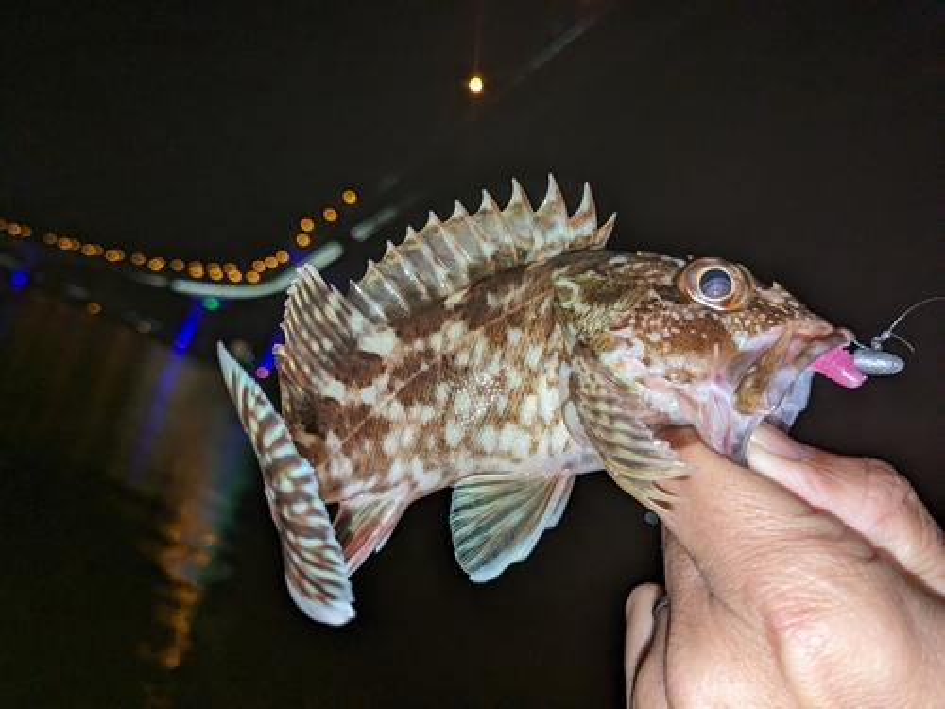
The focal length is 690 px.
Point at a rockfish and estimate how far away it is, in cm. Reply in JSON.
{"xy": [509, 382], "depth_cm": 19.2}
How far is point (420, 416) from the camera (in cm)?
20.0
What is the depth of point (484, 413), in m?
0.195
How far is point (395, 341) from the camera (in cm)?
20.3
